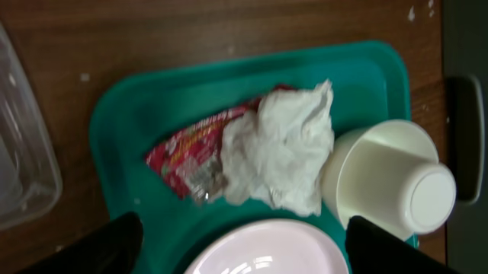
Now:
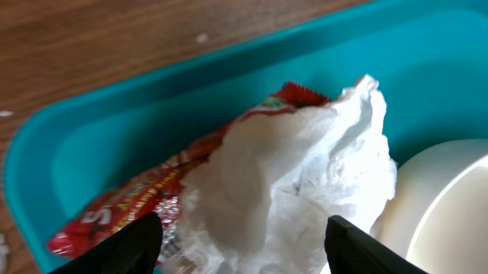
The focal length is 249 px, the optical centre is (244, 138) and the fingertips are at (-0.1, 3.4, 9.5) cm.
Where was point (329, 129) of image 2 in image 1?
[308, 104]
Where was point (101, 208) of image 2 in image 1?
[170, 138]
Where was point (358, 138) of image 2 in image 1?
[319, 114]
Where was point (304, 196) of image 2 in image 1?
[288, 146]
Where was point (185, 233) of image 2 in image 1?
[226, 157]
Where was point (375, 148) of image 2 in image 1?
[325, 122]
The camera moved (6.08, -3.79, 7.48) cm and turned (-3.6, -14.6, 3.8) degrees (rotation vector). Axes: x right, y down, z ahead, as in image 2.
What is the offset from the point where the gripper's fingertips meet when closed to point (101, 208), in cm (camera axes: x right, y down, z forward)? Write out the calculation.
Match in image 1: (170, 138)
Lens distortion: small
Corrected for the turn = (170, 138) rotated by (3.6, 14.6, -3.8) degrees = (235, 125)
Disparity in x = 235 - 101 = 134 px
Pixels from centre = 235 - 244 = -9 px
Depth = (focal length * move right - pixels from centre * move ahead) / disparity = (249 * 6.08 - (-9) * 7.48) / 134 = (1513.92 - (-67.32)) / 134 = 1581.24 / 134 = 11.8 cm
Right of the camera = (x - centre x) * depth / focal length = (101 - 244) * 11.8 / 249 = -6.8 cm
Down from the camera = (y - centre y) * depth / focal length = (208 - 138) * 11.8 / 249 = 3.3 cm
Offset = (right, down, depth) - fingertips = (-6.8, 3.3, 11.8) - (-0.1, 3.4, 9.5) = (-6.7, -0.1, 2.3) cm
Would closing now pinch that exact spot? no
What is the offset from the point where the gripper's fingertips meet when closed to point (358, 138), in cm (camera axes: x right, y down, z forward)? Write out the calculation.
Match in image 1: (319, 114)
Lens distortion: small
Corrected for the turn = (319, 114) rotated by (3.6, 14.6, -3.8) degrees = (394, 86)
Disparity in y = 86 - 138 = -52 px
Pixels from centre = 86 - 138 = -52 px
Depth = (focal length * move down - pixels from centre * move ahead) / disparity = (249 * (-3.79) - (-52) * 7.48) / (-52) = (-943.71 - (-388.96)) / (-52) = -554.75 / (-52) = 10.7 cm
Right of the camera = (x - centre x) * depth / focal length = (358 - 244) * 10.7 / 249 = 4.9 cm
Down from the camera = (y - centre y) * depth / focal length = (138 - 138) * 10.7 / 249 = 0.0 cm
Offset = (right, down, depth) - fingertips = (4.9, 0.0, 10.7) - (-0.1, 3.4, 9.5) = (5.0, -3.4, 1.2) cm
Would closing now pinch that exact spot? no
